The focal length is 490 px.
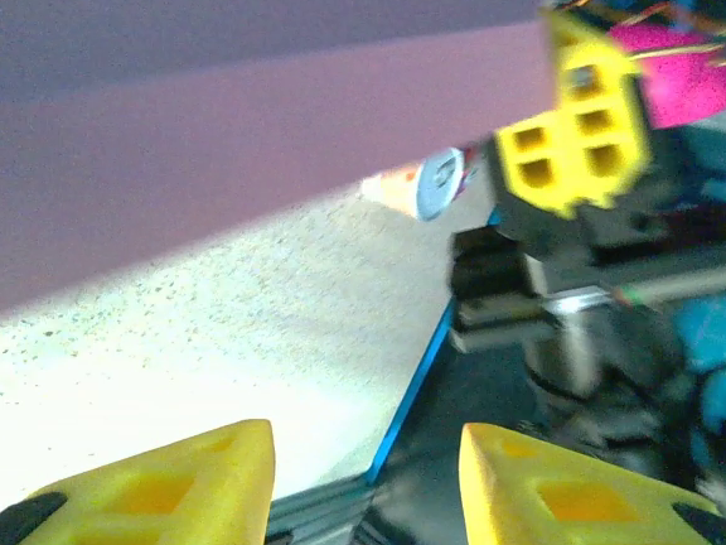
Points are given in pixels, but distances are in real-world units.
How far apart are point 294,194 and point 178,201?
0.021 meters

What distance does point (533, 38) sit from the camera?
135mm

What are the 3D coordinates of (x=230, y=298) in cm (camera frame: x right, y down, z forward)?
(-10.7, 2.1, 39.6)

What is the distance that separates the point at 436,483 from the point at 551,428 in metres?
0.644

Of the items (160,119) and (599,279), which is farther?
(599,279)

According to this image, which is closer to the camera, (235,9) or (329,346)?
(235,9)

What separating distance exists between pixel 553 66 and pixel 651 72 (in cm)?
32.5

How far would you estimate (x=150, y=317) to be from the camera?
1.130ft

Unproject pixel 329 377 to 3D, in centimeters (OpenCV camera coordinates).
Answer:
(-3.8, 12.1, 56.5)

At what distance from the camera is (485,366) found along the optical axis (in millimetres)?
774

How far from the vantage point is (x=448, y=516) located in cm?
76.0

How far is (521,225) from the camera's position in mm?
155

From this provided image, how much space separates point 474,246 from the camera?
19.9cm

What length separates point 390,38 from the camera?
9.6 centimetres

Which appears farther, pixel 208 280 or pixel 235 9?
pixel 208 280

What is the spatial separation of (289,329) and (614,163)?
368mm

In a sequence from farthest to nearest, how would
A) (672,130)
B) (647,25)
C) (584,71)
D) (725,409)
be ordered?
(672,130)
(647,25)
(725,409)
(584,71)

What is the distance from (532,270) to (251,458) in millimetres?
112

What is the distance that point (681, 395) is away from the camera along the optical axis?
178 mm

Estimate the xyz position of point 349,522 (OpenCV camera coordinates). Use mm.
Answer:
(-22, 404, 791)

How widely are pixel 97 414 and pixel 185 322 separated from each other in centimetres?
8.6

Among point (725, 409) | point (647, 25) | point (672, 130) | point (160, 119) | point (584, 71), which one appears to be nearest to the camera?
point (160, 119)

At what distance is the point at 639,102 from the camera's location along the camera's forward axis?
0.466 feet
